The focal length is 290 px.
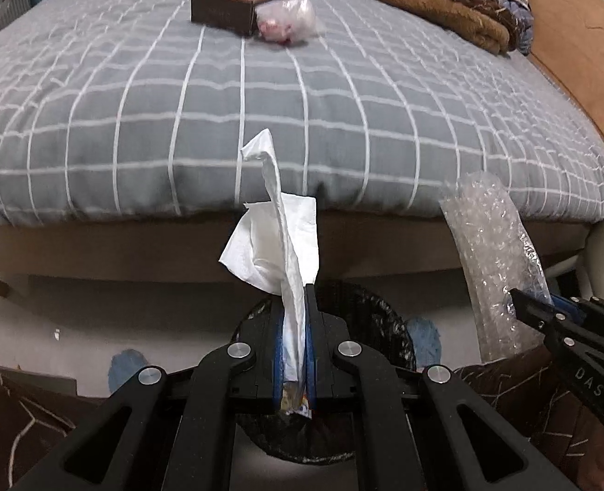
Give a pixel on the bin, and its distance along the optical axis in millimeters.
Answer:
[392, 332], 412 millimeters

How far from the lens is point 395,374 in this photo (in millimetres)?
66

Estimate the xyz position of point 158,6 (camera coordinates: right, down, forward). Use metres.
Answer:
(-0.222, -0.369, 0.282)

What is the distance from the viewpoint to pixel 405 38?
14.07 inches

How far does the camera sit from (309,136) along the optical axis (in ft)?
0.651

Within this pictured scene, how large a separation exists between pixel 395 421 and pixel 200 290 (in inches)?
25.23

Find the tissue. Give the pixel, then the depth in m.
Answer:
(280,239), 0.130 m

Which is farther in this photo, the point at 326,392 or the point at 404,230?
the point at 404,230

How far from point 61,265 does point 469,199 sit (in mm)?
493

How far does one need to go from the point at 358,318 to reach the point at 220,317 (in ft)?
1.061

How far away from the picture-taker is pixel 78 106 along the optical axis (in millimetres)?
158

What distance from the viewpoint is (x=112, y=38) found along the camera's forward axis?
0.696 feet

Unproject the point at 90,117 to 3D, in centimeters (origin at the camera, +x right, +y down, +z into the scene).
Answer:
(-16.5, -9.7, 16.0)

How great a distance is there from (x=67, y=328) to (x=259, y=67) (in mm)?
722

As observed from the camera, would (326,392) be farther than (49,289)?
No

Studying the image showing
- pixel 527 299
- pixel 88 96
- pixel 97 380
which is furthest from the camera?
pixel 97 380

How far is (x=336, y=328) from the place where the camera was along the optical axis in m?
0.090

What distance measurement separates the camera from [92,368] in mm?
489

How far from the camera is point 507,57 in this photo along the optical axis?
615 mm
